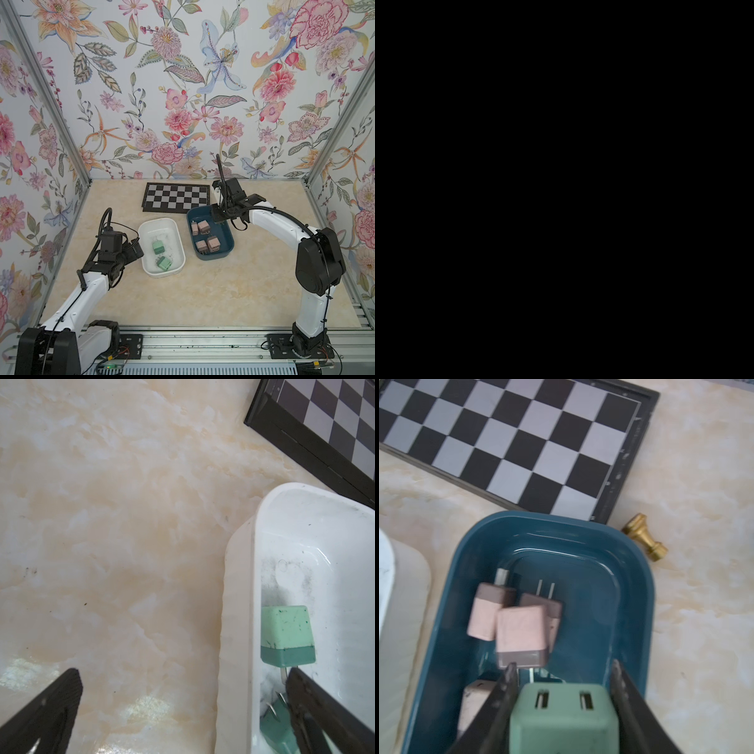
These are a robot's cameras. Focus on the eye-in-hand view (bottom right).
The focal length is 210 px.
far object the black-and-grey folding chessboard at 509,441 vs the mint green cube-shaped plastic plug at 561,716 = the black-and-grey folding chessboard
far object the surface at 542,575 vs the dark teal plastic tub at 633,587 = the surface at 542,575
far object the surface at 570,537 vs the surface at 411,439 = the surface at 411,439
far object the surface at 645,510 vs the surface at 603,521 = the surface at 645,510
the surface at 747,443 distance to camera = 24 cm
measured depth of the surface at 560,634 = 22 cm
